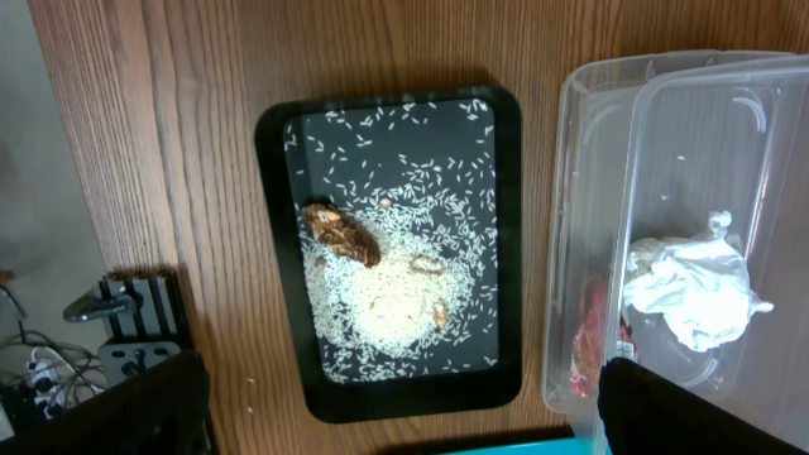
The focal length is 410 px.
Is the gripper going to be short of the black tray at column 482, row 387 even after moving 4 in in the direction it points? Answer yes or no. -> yes
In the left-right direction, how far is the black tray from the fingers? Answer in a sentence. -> The left/right displacement of the black tray relative to the tool tip is 2.9 in right.
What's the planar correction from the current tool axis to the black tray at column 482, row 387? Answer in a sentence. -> The in-plane displacement from the gripper axis to the black tray at column 482, row 387 amounts to 2.9 in right and 9.4 in down.
